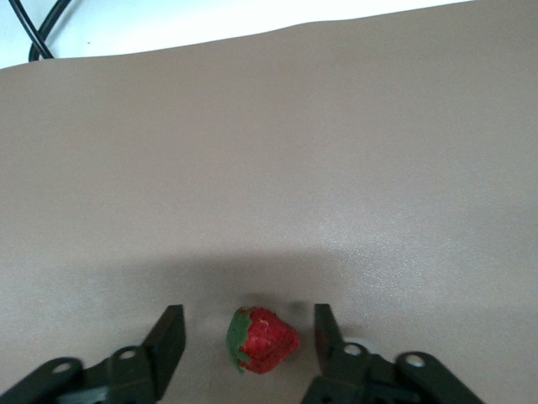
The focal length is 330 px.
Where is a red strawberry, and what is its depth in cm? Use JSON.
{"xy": [261, 340], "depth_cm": 14.9}
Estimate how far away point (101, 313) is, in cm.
18.4
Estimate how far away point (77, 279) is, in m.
0.189
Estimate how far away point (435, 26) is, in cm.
20.0
